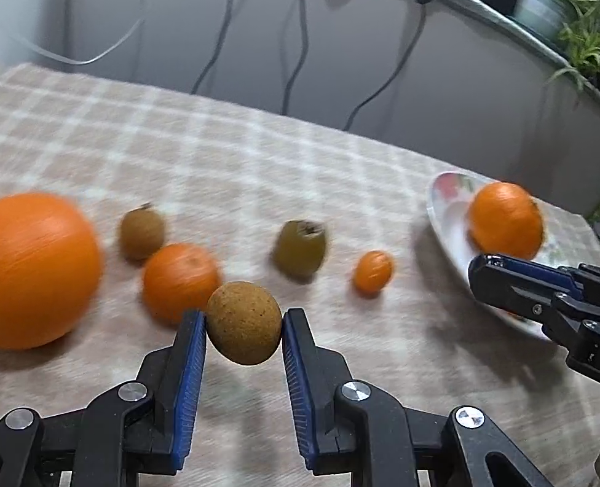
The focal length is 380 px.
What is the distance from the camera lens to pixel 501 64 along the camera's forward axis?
0.496 m

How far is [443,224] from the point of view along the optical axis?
28.5 cm

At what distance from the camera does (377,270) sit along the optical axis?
0.224 m

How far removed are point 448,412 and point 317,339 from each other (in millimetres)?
89

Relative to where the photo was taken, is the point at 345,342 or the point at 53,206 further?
the point at 345,342

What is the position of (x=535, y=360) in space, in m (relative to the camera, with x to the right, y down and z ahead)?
(0.184, 0.091, 0.242)

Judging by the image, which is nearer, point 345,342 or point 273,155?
point 345,342

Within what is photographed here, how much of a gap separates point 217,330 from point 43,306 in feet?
0.231

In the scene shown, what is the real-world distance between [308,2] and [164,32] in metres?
0.197

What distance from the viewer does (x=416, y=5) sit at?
16.92 inches

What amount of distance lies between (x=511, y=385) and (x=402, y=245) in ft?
0.437

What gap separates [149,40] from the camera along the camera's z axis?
16.95 inches

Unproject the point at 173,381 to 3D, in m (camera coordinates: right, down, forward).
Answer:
(-0.029, 0.032, 0.080)

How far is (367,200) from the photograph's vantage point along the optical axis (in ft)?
0.989

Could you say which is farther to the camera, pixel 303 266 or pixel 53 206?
pixel 303 266

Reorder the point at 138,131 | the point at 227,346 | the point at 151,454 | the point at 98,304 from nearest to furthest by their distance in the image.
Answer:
the point at 151,454, the point at 227,346, the point at 98,304, the point at 138,131

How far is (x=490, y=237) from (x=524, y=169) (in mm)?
510

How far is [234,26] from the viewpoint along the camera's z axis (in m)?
0.436

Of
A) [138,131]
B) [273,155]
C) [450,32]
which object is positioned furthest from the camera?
[450,32]

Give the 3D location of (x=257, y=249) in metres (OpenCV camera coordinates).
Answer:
(-0.025, 0.004, 0.225)

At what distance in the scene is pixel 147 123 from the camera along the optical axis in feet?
0.886

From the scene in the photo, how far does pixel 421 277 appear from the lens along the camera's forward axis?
26.0cm

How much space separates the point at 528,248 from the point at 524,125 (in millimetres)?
446
